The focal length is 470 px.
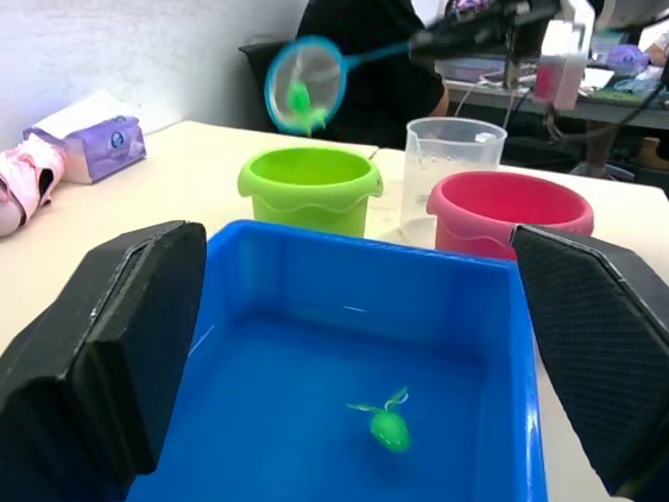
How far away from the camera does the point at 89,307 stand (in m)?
0.060

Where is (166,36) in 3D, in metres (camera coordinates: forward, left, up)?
(0.778, 0.282, 0.360)

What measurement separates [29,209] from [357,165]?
33.5 cm

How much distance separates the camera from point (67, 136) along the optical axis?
0.556 metres

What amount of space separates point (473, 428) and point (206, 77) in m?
0.818

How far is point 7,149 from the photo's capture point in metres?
0.573

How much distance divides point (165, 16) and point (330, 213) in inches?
24.70

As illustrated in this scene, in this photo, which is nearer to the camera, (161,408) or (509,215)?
(161,408)

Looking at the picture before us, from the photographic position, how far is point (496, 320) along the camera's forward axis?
10.28 inches

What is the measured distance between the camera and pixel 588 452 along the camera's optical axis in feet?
0.233

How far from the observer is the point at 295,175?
40.2cm

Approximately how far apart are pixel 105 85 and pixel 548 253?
2.482 ft

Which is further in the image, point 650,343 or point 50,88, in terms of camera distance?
point 50,88

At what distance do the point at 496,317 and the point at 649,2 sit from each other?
24.7cm

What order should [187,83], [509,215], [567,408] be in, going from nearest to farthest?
[567,408]
[509,215]
[187,83]

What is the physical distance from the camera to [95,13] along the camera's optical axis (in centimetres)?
65.8

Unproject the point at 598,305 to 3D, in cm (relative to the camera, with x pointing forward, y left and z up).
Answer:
(6.9, -3.9, -0.8)

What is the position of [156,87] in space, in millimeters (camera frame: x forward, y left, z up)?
(773, 297, 272)

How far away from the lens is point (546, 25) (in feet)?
1.030

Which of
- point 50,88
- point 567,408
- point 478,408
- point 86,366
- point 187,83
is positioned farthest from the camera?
point 187,83

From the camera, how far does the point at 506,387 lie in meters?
0.190

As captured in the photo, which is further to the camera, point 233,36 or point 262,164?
point 233,36

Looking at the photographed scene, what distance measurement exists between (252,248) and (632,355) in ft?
0.855
